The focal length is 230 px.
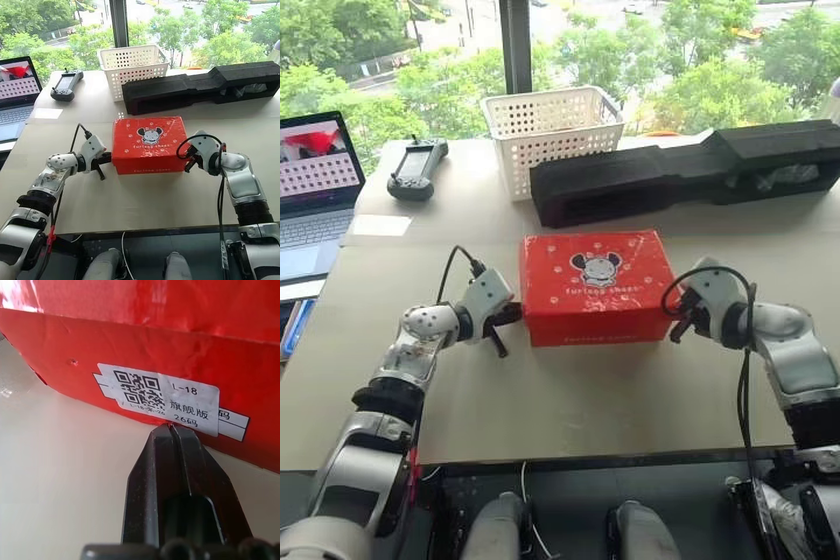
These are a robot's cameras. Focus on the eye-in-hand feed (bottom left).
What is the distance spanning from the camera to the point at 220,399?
0.069 metres

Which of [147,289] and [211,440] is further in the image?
[211,440]

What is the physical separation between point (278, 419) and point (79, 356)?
0.068 m

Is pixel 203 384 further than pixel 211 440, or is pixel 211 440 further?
pixel 211 440

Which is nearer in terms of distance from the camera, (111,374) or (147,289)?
(147,289)

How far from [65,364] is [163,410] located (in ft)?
0.142

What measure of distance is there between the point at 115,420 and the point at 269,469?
0.239 ft

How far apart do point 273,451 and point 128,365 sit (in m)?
0.057

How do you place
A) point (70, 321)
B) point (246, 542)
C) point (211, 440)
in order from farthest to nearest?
point (211, 440), point (70, 321), point (246, 542)

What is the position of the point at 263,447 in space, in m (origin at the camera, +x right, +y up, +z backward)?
(0.043, -0.010, -0.078)

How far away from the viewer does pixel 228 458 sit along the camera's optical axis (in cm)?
9.5

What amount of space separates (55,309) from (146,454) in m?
0.050

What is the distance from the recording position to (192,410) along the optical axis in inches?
3.12

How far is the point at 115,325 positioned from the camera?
0.204 feet

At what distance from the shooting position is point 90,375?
0.303ft

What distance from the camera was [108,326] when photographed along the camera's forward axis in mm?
64

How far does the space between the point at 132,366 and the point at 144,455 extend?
1.12 inches

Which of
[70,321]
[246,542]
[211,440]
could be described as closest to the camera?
[246,542]

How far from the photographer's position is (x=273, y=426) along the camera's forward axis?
0.220ft

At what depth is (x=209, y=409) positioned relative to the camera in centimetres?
7.5

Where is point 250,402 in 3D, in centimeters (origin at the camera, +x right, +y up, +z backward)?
(3.1, 0.5, -6.4)

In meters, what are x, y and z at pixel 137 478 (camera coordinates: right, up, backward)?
(-0.001, -0.017, -0.066)

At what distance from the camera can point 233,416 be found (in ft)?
0.237
